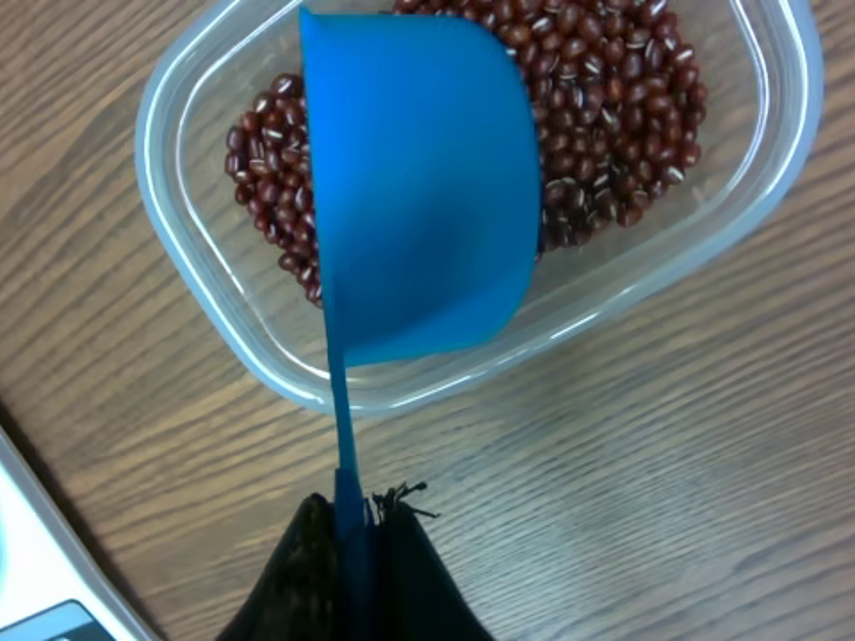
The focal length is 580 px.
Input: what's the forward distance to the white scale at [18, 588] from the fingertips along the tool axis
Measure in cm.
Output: 11.4
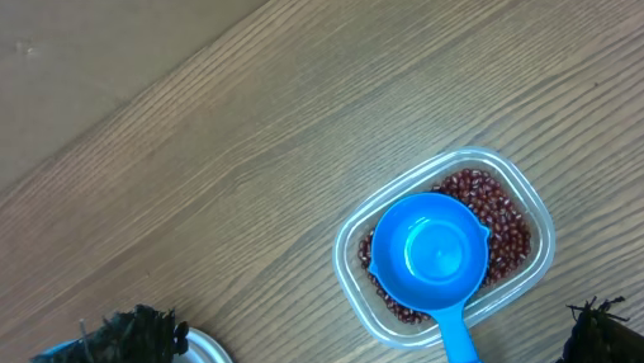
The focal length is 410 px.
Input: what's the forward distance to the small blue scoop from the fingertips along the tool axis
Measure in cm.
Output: 20.4
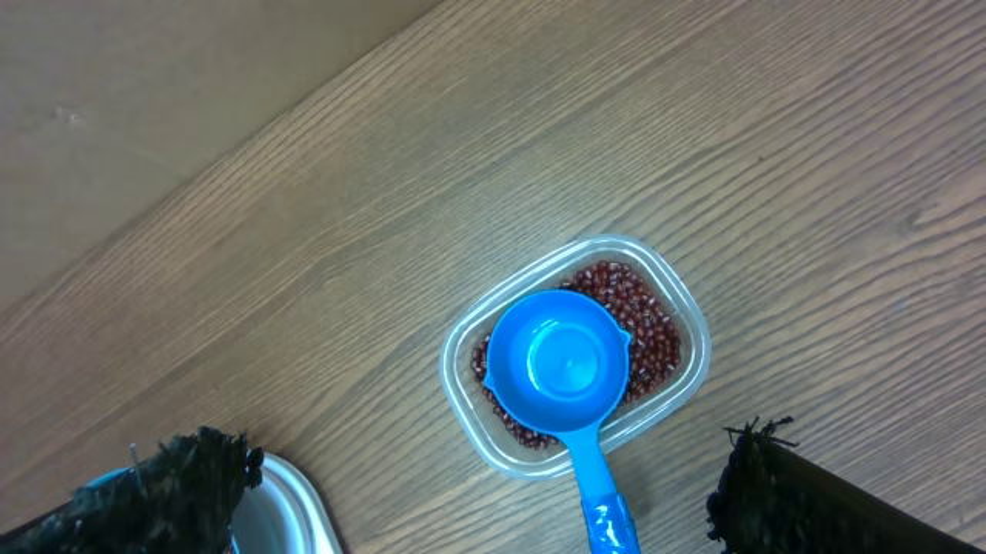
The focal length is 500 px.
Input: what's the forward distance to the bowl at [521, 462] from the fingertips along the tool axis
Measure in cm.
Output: 15.7
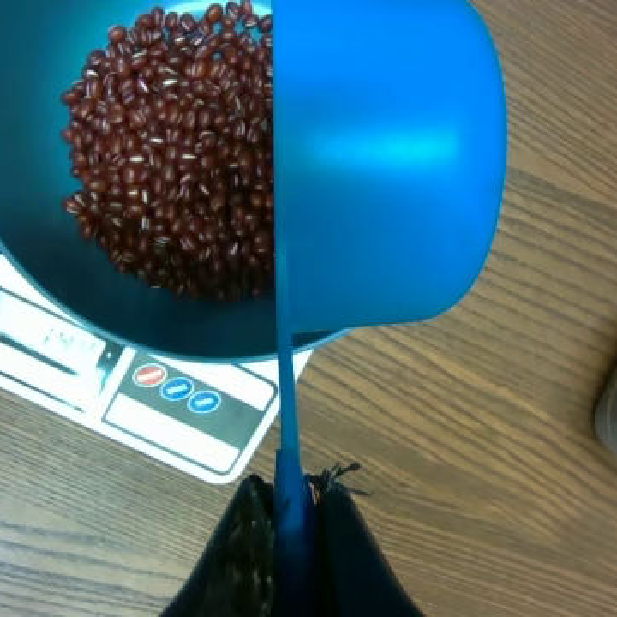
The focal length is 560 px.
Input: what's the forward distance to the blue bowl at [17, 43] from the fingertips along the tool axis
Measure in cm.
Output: 13.6
